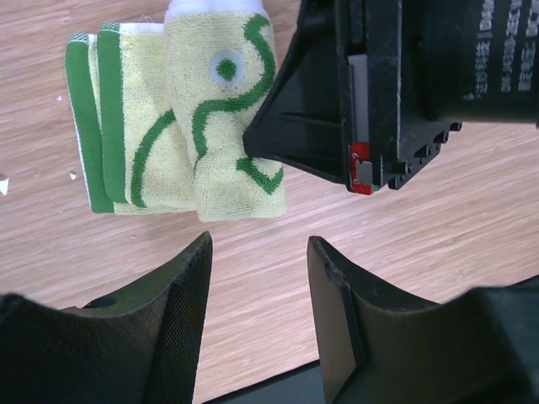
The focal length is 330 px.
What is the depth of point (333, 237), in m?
0.277
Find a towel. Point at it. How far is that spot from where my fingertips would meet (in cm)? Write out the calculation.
Where the fingertips would meet: at (262, 244), depth ≈ 14.9 cm
Towel: at (146, 167), depth ≈ 22.3 cm
Forward = object depth - fingertip depth = 22.3 - 14.9 = 7.4 cm
Right of the fingertips ≈ -8.0 cm
Down from the fingertips ≈ -4.3 cm
Total distance = √(forward² + right² + down²) = √(7.4² + (-8.0)² + (-4.3)²) = 11.7 cm
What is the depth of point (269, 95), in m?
0.160
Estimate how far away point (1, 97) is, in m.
0.222
